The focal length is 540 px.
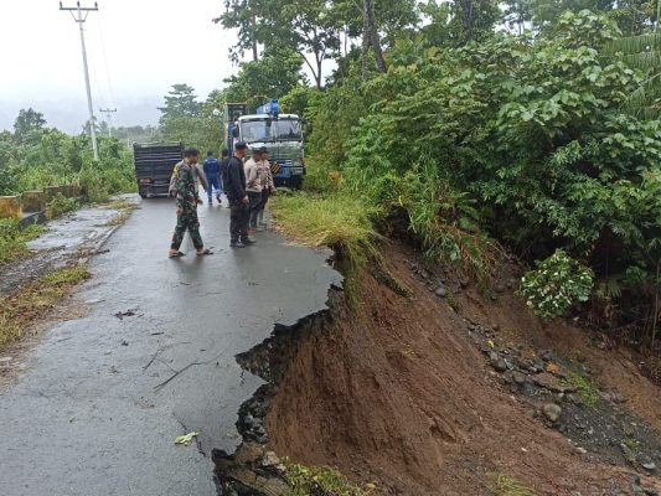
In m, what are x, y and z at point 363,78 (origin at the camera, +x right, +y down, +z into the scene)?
(0.93, -4.80, 15.27)

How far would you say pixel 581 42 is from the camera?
10643mm

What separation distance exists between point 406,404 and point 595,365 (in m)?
4.00

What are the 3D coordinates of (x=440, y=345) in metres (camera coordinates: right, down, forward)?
(1.46, 1.30, 7.26)

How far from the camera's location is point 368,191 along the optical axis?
391 inches

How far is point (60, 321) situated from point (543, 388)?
20.2 feet

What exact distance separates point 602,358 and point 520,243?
89.8 inches

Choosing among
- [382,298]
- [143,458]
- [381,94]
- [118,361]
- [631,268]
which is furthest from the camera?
[381,94]

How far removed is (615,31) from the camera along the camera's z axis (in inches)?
446

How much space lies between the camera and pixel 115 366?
439 cm

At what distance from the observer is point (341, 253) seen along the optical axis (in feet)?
25.4

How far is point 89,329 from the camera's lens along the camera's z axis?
525 centimetres

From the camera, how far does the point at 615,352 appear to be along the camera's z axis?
28.2 feet

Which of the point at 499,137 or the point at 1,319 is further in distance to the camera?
the point at 499,137

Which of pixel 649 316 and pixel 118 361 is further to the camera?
pixel 649 316

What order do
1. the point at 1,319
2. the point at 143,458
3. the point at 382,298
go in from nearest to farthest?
the point at 143,458, the point at 1,319, the point at 382,298

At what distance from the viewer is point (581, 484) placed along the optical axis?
584 cm

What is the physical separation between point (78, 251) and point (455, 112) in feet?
23.4

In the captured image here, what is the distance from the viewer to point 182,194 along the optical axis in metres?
7.97

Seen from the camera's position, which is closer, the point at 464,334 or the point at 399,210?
the point at 464,334

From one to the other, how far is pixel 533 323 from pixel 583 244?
146cm

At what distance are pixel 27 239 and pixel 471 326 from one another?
8.78m

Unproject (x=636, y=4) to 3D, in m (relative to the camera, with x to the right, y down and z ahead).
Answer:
(11.47, -9.17, 21.02)
